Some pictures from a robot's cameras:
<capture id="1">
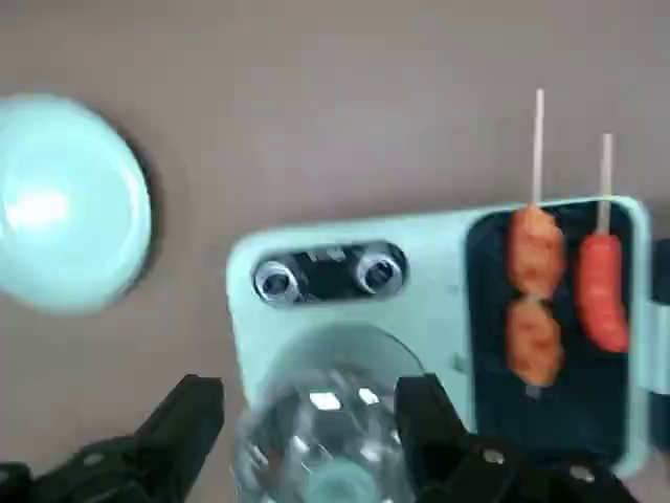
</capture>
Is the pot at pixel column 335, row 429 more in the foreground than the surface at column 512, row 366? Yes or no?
Yes.
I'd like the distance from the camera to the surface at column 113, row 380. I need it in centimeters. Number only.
43.9
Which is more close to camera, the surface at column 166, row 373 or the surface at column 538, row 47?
surface at column 538, row 47
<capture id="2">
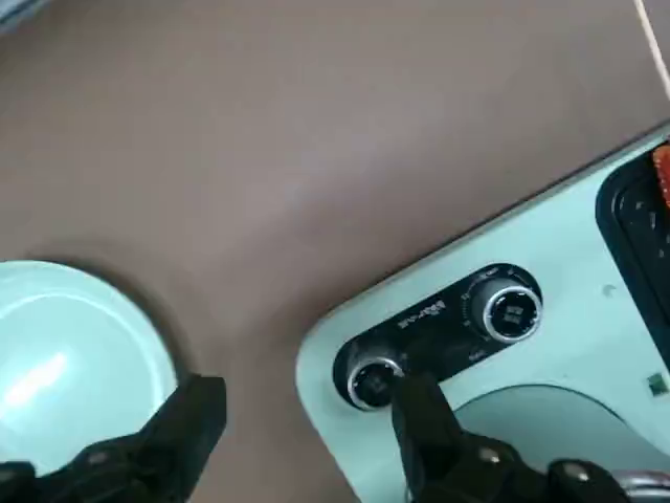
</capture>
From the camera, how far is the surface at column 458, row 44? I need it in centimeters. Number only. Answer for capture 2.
27.1
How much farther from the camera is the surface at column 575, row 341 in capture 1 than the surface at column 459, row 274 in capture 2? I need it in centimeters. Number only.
10.8
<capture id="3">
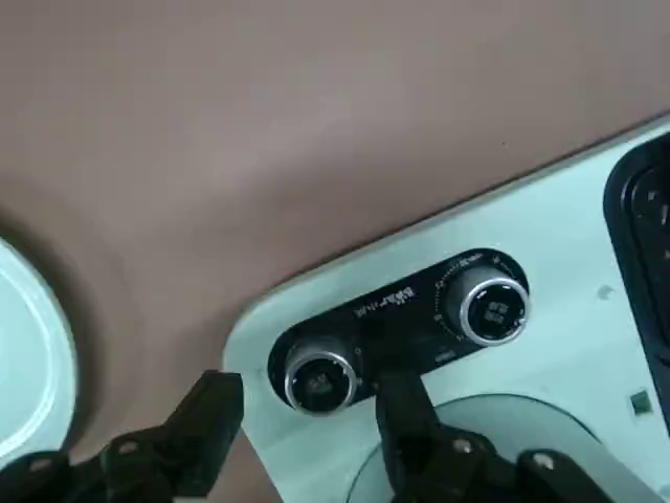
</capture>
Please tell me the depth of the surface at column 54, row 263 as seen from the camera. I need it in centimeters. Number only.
23.7
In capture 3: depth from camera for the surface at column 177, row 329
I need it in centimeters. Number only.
24.8
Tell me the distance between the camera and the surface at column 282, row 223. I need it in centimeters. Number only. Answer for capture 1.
39.5
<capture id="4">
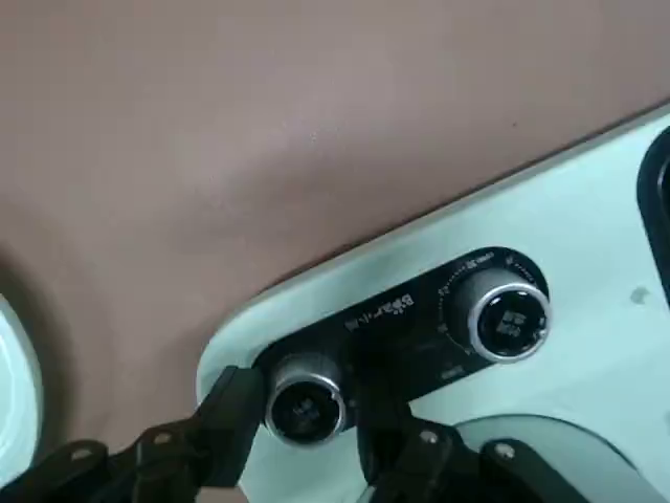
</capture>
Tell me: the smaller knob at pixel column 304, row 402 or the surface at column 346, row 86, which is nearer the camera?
smaller knob at pixel column 304, row 402
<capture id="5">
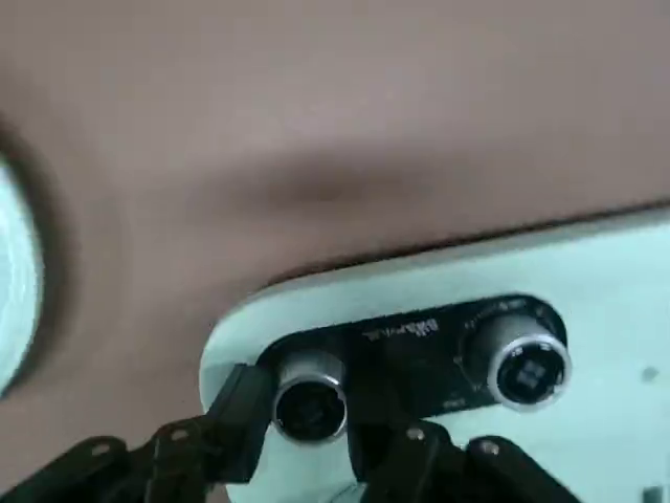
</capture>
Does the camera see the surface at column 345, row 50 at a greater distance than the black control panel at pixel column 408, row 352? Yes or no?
Yes.
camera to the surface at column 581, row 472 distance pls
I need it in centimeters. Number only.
17.8
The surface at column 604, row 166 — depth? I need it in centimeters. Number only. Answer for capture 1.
36.5
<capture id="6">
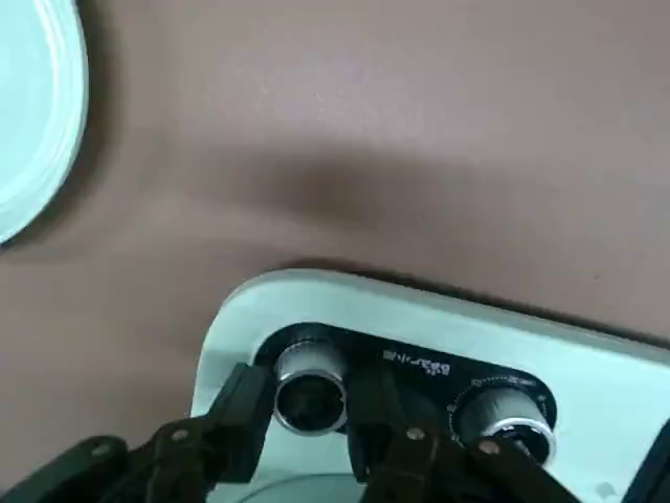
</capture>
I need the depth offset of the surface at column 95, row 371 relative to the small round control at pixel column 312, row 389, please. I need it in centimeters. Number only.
9.4
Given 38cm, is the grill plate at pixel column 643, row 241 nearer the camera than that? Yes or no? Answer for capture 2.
Yes.
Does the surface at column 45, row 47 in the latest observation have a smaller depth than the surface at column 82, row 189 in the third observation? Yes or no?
Yes.
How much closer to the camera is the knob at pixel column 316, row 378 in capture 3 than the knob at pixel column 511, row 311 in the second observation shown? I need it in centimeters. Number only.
4.0
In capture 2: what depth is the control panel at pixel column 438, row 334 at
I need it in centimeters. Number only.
22.8
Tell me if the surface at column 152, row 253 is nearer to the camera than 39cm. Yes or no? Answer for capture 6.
Yes.
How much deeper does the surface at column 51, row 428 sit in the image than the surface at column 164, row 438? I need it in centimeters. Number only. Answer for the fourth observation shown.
13.2
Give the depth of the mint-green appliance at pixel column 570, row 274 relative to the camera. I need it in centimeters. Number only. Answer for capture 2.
22.5
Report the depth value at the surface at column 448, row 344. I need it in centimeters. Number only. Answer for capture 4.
16.1
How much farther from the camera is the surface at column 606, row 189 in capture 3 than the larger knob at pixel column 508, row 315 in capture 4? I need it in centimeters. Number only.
4.0
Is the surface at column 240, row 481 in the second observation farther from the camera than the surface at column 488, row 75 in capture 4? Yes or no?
Yes.
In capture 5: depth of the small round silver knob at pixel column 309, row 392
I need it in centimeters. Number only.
14.3
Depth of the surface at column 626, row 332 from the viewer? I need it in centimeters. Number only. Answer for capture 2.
23.0
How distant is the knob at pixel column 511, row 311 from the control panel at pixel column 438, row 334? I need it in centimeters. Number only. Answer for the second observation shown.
4.1
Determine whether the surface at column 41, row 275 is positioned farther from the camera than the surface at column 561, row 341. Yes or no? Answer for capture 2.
Yes.
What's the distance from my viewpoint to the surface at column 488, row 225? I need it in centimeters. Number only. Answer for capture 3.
18.0
